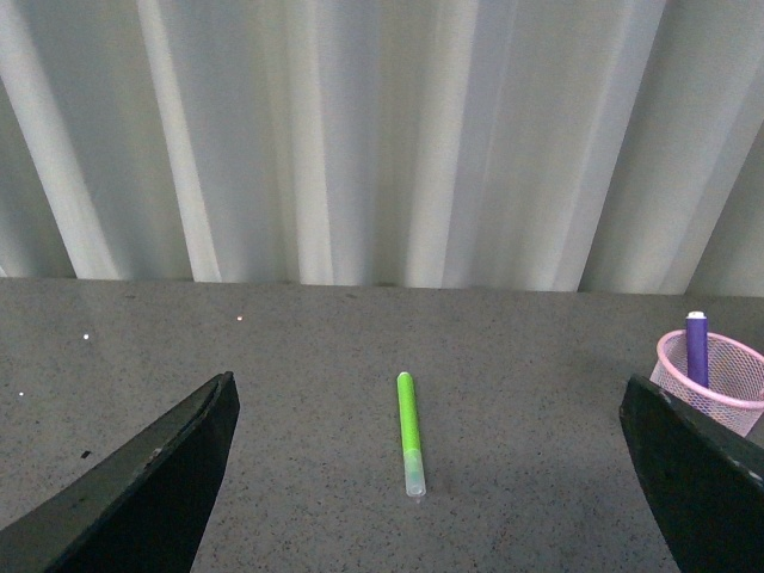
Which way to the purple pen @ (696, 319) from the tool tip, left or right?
right

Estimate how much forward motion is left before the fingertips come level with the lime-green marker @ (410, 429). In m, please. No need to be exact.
about 0.23m

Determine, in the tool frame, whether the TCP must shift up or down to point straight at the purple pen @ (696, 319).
down

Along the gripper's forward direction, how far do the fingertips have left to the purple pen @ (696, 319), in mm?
about 266mm

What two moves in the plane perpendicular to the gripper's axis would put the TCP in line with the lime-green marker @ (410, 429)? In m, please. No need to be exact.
right by 0.02m; down by 0.25m

